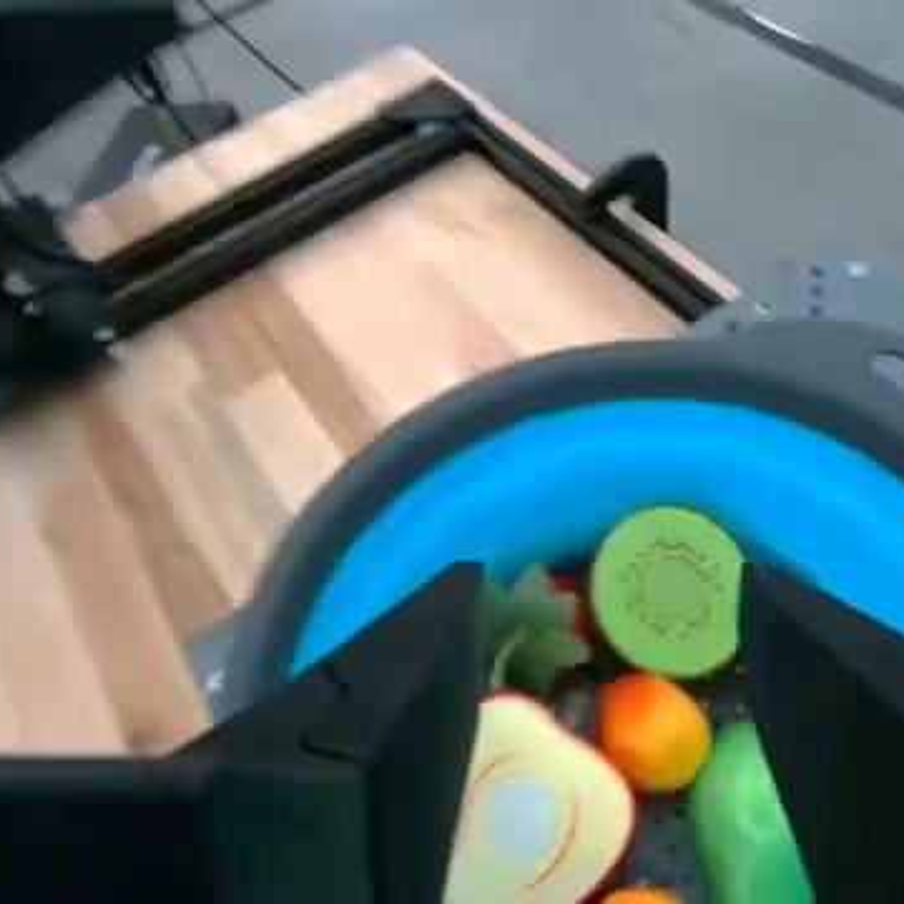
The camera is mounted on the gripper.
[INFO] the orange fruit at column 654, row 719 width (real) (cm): 3
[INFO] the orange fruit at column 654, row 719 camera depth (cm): 23
